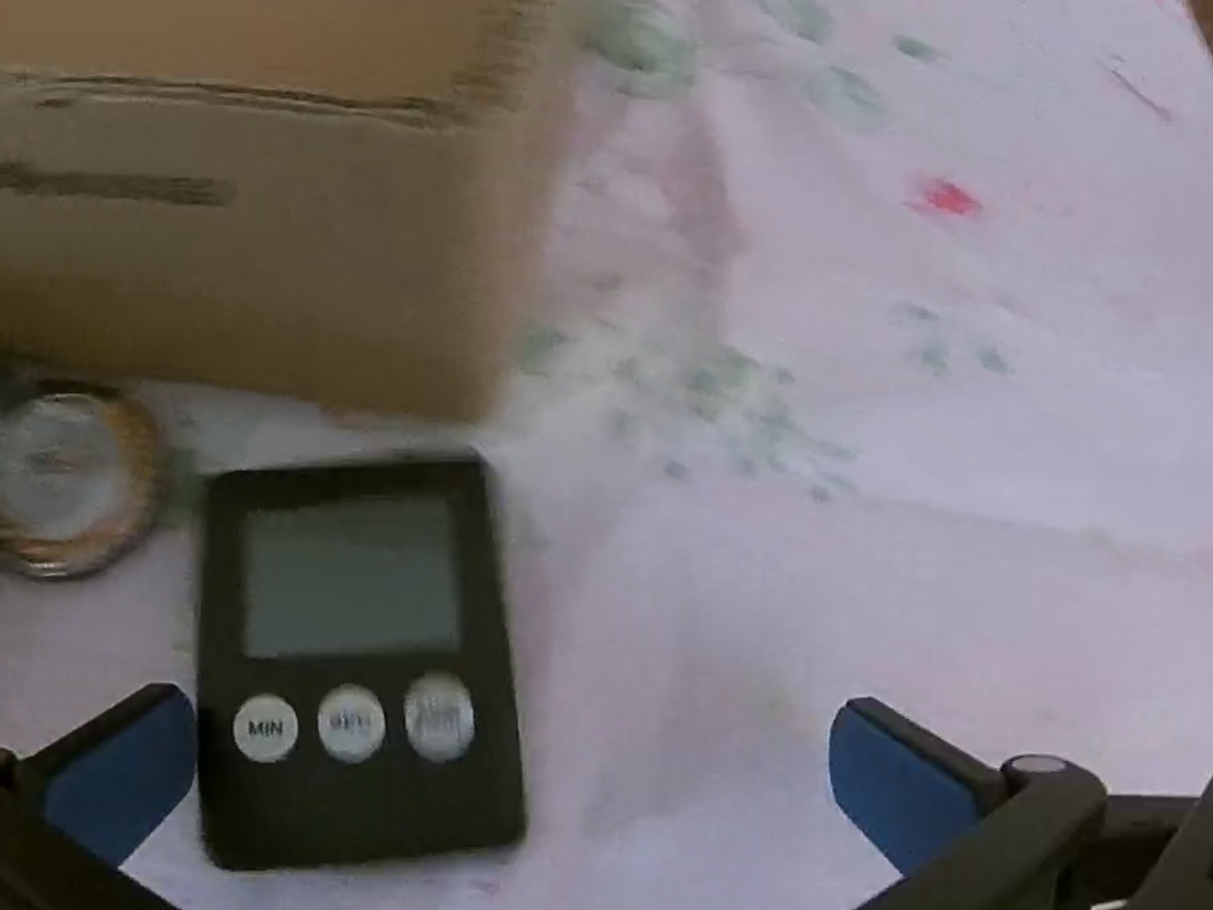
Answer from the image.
I'm about to grab the black timer. How wide is it?
(A) 24.0 cm
(B) 11.1 cm
(C) 5.1 cm
C
Give the depth of the black timer relative to the camera.
(A) 15.3 cm
(B) 21.7 cm
A
Please compute the straight-line distance between the cardboard box at (x=92, y=119) and the black timer at (x=356, y=673).
(A) 9.2 cm
(B) 15.4 cm
(C) 43.1 cm
(D) 25.8 cm
A
